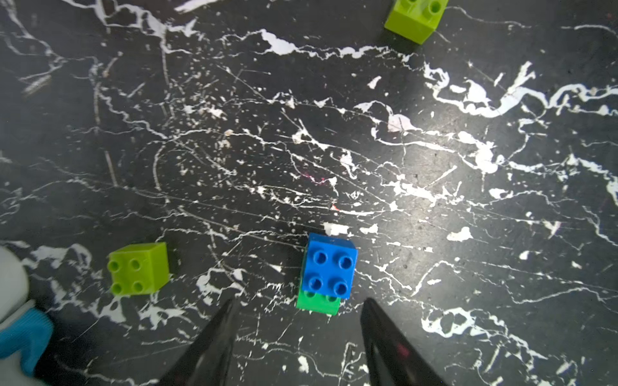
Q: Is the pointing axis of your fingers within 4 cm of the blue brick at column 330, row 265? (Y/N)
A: Y
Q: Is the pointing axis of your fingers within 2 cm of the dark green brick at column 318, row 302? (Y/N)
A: N
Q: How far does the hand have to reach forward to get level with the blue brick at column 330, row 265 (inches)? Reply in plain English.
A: The blue brick at column 330, row 265 lies ahead of the gripper tips, along the gripper axis, by 1.6 in.
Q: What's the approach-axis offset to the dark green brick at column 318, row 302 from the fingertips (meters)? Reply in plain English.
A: Measured along the approach axis, the fingertips are short of the dark green brick at column 318, row 302 by 0.045 m.
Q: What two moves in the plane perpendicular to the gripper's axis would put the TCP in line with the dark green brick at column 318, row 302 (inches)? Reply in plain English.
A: Aligning the claw with the dark green brick at column 318, row 302 in the gripper's frame takes 0.5 in to the right and 2.1 in down.
